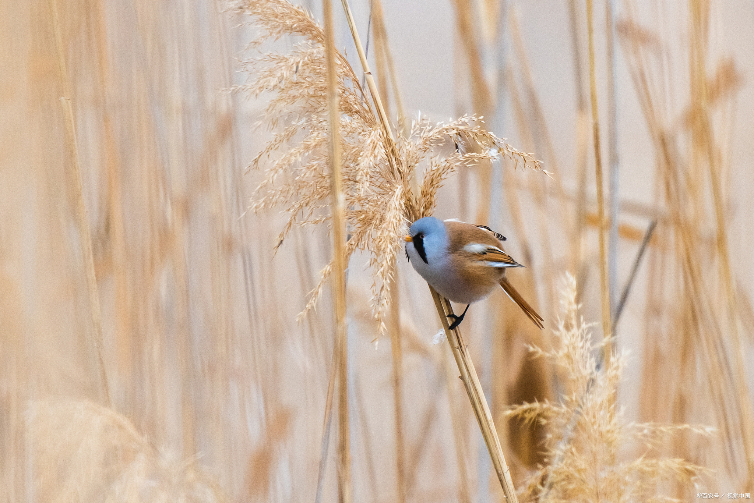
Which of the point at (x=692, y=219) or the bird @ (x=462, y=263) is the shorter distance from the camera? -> The bird @ (x=462, y=263).
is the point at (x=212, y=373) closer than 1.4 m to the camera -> Yes.
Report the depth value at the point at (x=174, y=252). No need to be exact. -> About 0.63 m.
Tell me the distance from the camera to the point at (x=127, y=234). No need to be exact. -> About 0.65 m.
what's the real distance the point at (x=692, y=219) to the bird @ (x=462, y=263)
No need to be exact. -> About 0.37 m.
